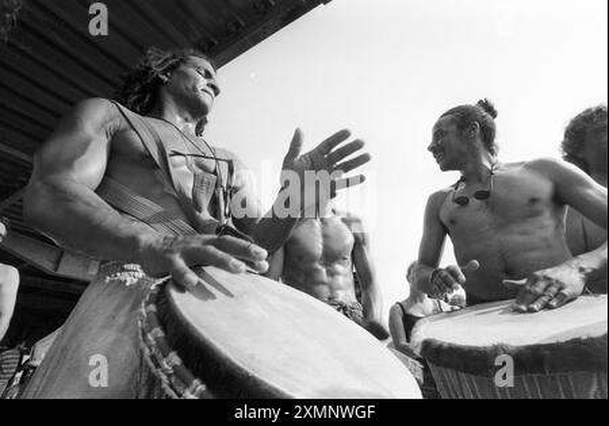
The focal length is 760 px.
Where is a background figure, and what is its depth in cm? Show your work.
Location: (333, 267)
Edges: (297, 225), (387, 336)
Span in the image = √((387 − 297)² + (336 − 225)²) = 143 px
True span ≈ 69.9 cm
Depth = focal length × true span ÷ span in the image = 760 × 69.9 ÷ 143 = 371.5 cm
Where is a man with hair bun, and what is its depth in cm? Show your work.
Location: (500, 225)
Edges: (491, 300), (494, 108)
Span in the image = √((494 − 491)² + (300 − 108)²) = 192 px
True span ≈ 64.7 cm
Depth = focal length × true span ÷ span in the image = 760 × 64.7 ÷ 192 = 256.1 cm
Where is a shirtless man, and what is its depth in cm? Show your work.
Location: (149, 210)
Edges: (35, 396), (214, 69)
Span in the image = √((214 − 35)² + (396 − 69)²) = 373 px
True span ≈ 90.4 cm
Depth = focal length × true span ÷ span in the image = 760 × 90.4 ÷ 373 = 184.2 cm
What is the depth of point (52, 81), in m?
3.217
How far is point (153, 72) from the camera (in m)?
2.264
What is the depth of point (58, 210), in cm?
169.6
